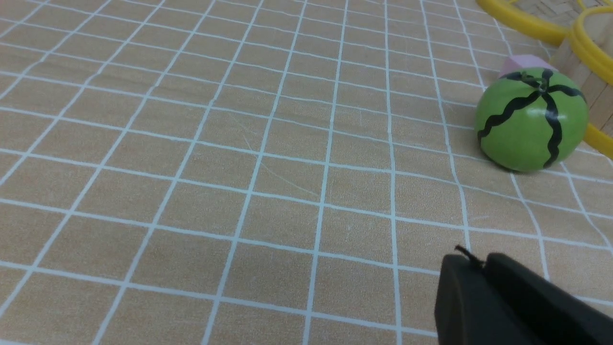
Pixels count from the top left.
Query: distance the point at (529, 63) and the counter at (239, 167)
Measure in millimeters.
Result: Around 291 millimeters, point to point.
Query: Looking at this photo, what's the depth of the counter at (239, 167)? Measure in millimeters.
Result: The camera is 303 millimeters from the counter at (239, 167).
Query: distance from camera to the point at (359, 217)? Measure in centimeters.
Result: It's 28.5 centimeters away.
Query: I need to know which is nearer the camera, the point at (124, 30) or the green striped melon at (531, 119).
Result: The green striped melon at (531, 119) is closer.
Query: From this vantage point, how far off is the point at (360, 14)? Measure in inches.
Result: Around 20.4 inches.
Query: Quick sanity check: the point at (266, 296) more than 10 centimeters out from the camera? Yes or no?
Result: Yes
